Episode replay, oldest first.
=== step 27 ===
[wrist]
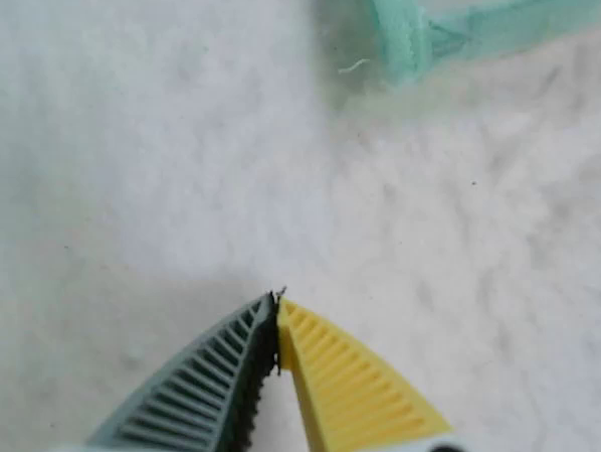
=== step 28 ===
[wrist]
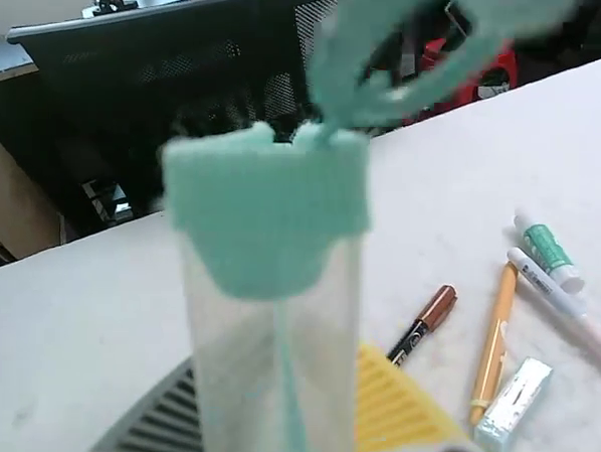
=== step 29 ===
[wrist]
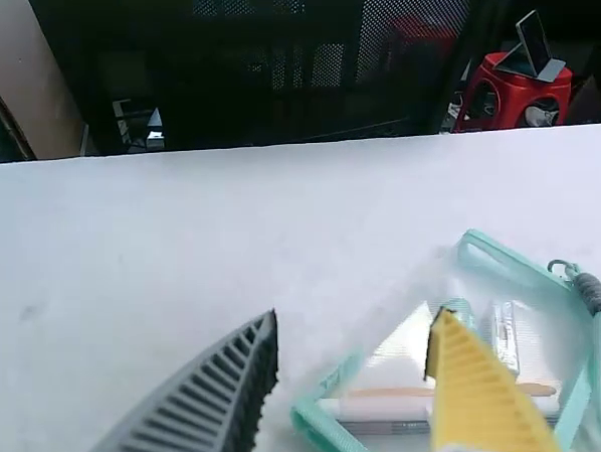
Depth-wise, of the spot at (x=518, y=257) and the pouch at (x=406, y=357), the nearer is the pouch at (x=406, y=357).
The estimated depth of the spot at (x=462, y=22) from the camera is sixty centimetres.
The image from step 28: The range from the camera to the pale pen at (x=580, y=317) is twenty-nine centimetres.
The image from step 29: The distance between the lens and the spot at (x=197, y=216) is forty-one centimetres.
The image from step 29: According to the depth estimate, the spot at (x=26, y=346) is thirty-one centimetres from the camera.
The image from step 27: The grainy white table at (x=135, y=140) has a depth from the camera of eighteen centimetres.
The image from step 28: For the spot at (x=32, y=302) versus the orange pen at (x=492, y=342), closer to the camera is the orange pen at (x=492, y=342).
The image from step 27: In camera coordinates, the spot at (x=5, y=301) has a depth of seventeen centimetres.
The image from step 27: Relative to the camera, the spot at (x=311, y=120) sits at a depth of eighteen centimetres.
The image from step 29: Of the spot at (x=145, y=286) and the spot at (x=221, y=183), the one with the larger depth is the spot at (x=221, y=183).
